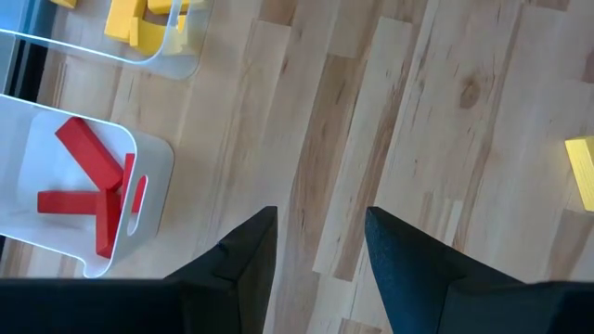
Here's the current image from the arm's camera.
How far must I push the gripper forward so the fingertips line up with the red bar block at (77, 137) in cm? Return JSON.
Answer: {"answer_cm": 22.4}
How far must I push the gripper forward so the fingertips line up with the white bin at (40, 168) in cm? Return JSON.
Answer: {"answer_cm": 22.8}
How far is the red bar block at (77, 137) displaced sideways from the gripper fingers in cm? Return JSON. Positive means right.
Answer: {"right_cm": -25.6}
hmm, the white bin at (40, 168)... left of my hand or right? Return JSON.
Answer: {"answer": "left"}
